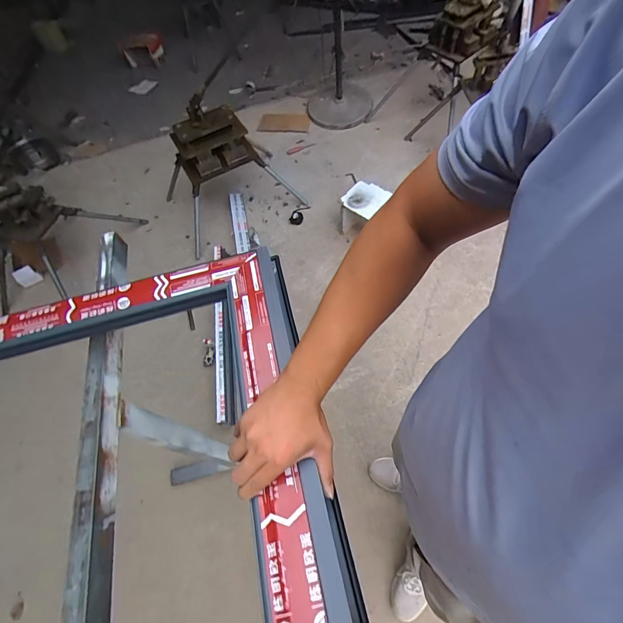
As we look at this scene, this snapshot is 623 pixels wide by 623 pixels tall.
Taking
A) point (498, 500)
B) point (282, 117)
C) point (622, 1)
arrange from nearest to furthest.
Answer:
point (622, 1) → point (498, 500) → point (282, 117)

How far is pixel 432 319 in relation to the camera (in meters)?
1.548

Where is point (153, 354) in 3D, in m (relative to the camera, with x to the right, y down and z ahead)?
(-0.702, 0.188, 1.540)

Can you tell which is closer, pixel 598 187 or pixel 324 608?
pixel 598 187

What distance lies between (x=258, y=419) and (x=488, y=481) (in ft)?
0.812

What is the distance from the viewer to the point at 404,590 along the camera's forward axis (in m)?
1.066

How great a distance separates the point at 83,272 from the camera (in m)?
1.662

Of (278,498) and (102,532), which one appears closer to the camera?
(278,498)

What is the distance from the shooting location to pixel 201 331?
1.631m

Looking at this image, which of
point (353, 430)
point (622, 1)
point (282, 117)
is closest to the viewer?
point (622, 1)

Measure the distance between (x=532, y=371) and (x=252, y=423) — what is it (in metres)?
0.301

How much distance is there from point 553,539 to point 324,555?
260mm

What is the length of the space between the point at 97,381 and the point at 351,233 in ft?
4.747

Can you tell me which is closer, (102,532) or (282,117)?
(102,532)

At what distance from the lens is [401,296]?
0.417 metres

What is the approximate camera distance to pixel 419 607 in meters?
1.039

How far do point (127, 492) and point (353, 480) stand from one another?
836mm

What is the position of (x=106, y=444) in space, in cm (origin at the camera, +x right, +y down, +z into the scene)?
(-35.3, 23.0, 59.8)

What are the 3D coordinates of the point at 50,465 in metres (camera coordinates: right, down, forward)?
(-1.077, 0.636, 1.430)

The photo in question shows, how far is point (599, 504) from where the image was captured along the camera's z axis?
16.7 centimetres

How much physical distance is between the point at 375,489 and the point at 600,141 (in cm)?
128.6

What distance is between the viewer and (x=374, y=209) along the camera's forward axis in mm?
1623

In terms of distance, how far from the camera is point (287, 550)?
0.371 metres
